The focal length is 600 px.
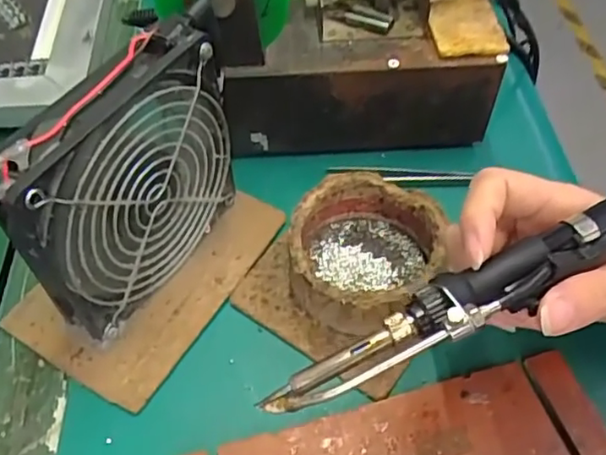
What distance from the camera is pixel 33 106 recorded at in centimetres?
40.5

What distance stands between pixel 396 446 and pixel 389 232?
0.413 ft

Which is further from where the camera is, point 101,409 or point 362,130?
point 362,130

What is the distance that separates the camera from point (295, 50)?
0.355m

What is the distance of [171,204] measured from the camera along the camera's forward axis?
30.3cm

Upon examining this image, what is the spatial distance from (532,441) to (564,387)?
0.037 metres

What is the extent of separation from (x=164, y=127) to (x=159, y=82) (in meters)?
0.021

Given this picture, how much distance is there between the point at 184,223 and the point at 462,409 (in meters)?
0.172

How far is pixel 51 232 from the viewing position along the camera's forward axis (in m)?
0.244

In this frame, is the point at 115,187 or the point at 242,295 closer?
the point at 115,187

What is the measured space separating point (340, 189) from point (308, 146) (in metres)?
0.069

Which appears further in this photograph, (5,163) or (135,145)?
(135,145)

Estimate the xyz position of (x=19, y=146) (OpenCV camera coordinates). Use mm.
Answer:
(-111, -32, 234)

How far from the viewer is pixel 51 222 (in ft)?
0.789

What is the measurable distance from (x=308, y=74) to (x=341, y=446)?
0.203 meters

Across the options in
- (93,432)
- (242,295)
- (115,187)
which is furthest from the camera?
(242,295)

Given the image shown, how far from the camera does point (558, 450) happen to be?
0.894 ft

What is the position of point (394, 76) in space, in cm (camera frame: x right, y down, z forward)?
(5.4, -8.9, 35.5)

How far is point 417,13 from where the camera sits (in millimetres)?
370

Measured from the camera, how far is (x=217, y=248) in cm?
34.9

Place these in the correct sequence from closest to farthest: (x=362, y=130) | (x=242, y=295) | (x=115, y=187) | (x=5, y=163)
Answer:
(x=5, y=163)
(x=115, y=187)
(x=242, y=295)
(x=362, y=130)

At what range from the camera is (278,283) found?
33.5 cm

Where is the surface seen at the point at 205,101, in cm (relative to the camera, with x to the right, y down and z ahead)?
(-4.8, -6.2, 29.3)
